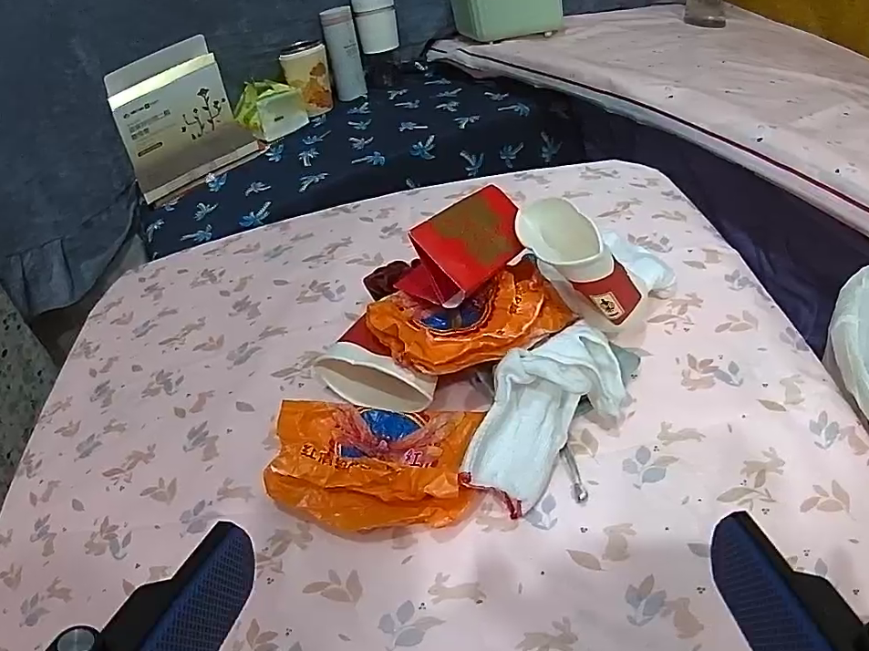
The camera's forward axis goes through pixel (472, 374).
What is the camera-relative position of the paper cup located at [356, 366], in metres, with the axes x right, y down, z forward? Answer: -0.081, 0.008, 0.370
